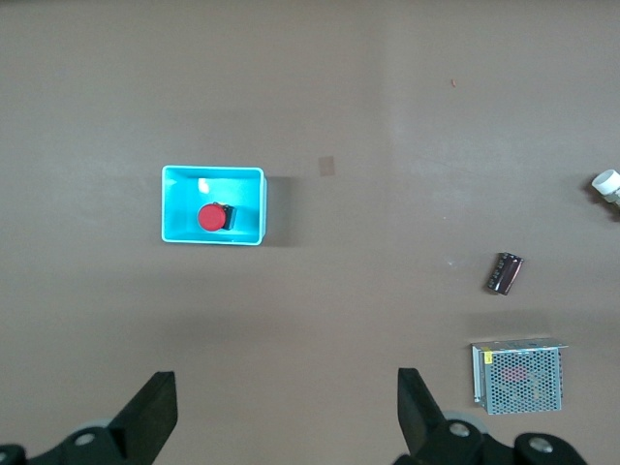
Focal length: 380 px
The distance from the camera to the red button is 0.52 m.
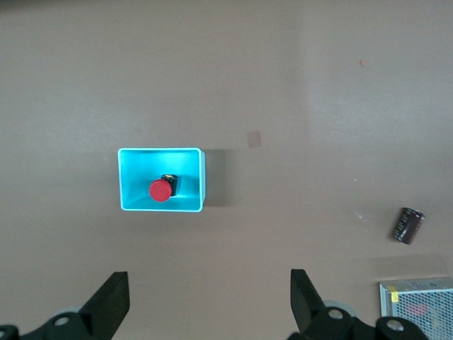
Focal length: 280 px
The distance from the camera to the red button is 0.46 m.
